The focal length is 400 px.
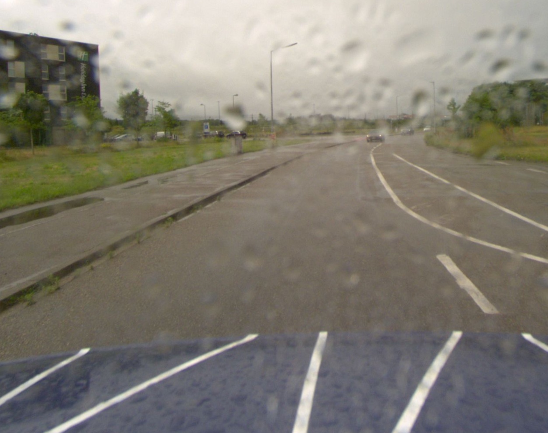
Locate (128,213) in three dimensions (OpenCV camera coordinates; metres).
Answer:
(-2.83, -0.12, 8.52)

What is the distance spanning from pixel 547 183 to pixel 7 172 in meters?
21.8

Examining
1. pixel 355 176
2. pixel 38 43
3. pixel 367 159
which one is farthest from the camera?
pixel 38 43

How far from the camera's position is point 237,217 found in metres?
8.06

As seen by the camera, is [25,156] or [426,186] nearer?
[426,186]

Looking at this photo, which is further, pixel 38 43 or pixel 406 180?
pixel 38 43

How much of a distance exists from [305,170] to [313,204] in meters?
7.27

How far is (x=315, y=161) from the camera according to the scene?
19562mm

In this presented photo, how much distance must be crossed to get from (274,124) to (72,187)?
23.2 m

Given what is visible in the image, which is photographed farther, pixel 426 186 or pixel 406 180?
pixel 406 180

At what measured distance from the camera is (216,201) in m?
9.82

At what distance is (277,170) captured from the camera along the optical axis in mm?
16241

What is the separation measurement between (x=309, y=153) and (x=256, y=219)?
17960 millimetres

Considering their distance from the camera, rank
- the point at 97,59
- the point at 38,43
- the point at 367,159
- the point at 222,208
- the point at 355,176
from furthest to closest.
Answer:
the point at 97,59
the point at 38,43
the point at 367,159
the point at 355,176
the point at 222,208

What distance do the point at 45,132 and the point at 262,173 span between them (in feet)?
214

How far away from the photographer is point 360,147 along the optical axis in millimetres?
33837

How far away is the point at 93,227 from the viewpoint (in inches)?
296

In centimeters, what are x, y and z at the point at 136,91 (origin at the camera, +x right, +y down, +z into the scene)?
(-1331, -1231, 3949)

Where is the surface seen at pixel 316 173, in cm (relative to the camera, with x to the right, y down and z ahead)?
(164, -158, 1462)

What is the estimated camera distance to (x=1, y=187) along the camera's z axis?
44.4ft

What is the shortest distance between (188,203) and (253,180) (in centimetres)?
385

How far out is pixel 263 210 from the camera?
863 centimetres

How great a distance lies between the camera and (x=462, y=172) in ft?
46.8
